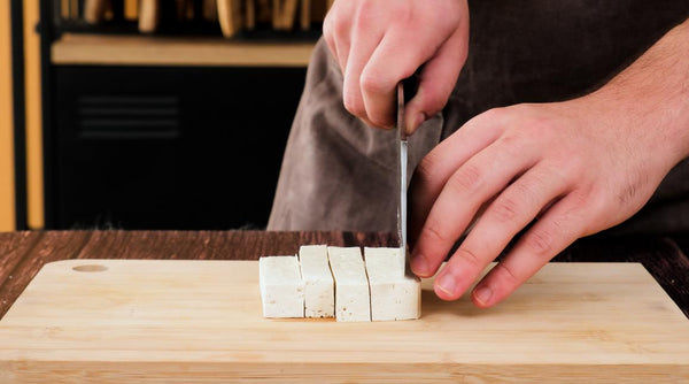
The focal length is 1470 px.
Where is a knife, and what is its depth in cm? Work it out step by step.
Pixel: (401, 169)
Edge pixels: (401, 82), (405, 256)
Size in the image = sqrt((405 - 401)^2 + (256 - 82)^2) = 174 px
Actual size: about 10.5 cm
Depth = focal length * actual size / size in the image = 1470 * 10.5 / 174 = 88.7 cm
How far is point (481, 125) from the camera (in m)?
0.91
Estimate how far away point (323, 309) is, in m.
0.89
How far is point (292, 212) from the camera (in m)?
1.28
